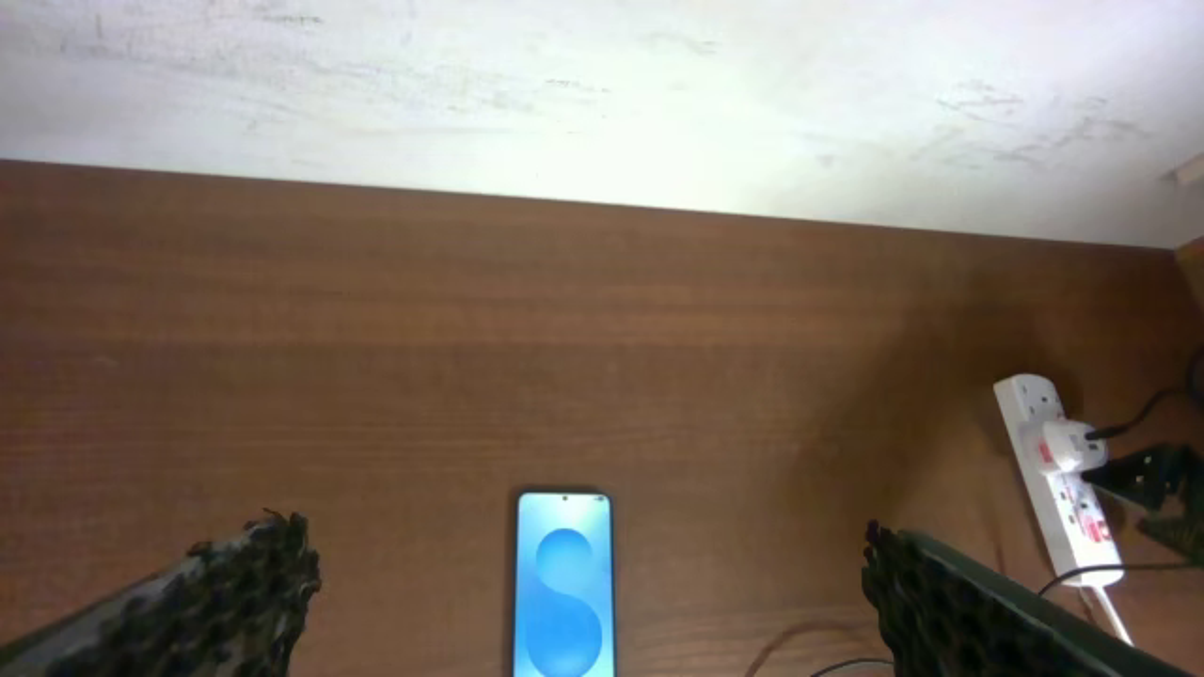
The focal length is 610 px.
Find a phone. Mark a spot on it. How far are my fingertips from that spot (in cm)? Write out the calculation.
Where the fingertips would meet: at (596, 556), depth: about 9.5 cm
Phone: at (561, 548), depth: about 46.2 cm
Forward = object depth - fingertip depth = 46.2 - 9.5 = 36.7 cm
Right of the fingertips: about -3.0 cm
Down from the fingertips: about 12.4 cm
Total distance = sqrt(forward^2 + right^2 + down^2) = sqrt(36.7^2 + (-3.0)^2 + 12.4^2) = 38.9 cm
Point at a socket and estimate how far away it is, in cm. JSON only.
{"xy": [1077, 533], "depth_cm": 58.4}
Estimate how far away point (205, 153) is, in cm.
48.7
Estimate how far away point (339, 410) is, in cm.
46.5
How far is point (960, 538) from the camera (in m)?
0.57
